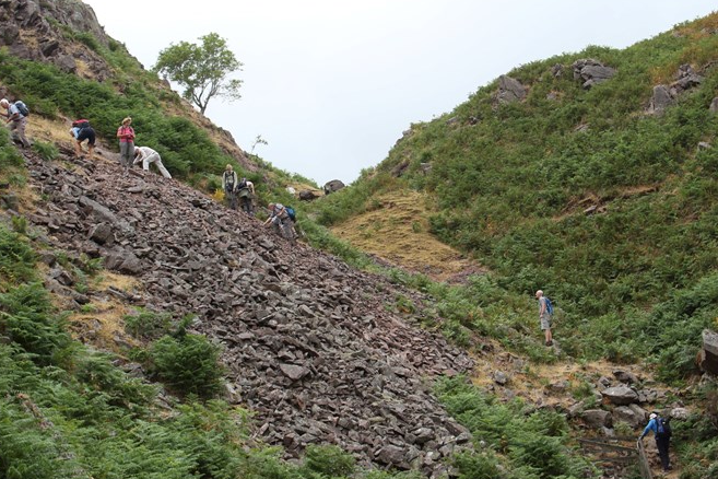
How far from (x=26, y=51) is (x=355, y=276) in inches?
567

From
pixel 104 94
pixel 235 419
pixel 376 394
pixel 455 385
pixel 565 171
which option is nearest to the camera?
pixel 235 419

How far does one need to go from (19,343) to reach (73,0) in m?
29.2

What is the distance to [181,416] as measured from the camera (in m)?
9.45

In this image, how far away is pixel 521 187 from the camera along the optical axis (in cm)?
3157

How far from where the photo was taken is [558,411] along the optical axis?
53.4 feet

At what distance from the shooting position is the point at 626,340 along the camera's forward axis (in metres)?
20.2

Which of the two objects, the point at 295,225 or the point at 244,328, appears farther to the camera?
the point at 295,225

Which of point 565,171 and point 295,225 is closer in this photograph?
point 295,225

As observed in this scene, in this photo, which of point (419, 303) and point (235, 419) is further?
point (419, 303)

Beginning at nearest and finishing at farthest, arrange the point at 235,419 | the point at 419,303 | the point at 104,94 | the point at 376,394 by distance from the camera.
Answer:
the point at 235,419 → the point at 376,394 → the point at 419,303 → the point at 104,94

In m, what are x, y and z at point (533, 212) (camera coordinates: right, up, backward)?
(7.08, 1.08, -29.63)

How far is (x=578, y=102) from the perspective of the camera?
35701 millimetres

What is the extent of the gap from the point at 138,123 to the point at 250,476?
18.3 m

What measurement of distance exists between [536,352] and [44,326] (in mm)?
13371

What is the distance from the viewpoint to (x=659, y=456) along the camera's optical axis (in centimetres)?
1503

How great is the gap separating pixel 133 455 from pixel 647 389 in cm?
1357

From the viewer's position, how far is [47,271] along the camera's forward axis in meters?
11.9

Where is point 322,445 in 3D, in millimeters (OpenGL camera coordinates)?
(-493, -2812, -9942)

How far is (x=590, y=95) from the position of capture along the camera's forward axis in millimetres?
35426

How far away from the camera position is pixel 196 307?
518 inches

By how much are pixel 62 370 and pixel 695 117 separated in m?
27.1

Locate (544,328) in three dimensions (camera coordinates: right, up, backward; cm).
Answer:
(526, -252, -2071)
